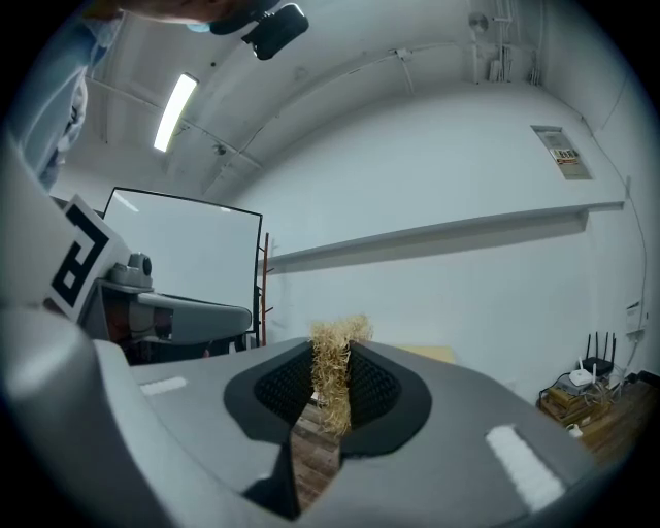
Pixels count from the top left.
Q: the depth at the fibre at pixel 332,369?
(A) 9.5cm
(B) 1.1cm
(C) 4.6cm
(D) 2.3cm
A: A
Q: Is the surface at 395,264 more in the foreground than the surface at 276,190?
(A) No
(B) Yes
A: B
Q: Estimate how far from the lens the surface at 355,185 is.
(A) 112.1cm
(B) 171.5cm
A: A
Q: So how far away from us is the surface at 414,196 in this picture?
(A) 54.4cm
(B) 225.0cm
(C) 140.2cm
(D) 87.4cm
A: D
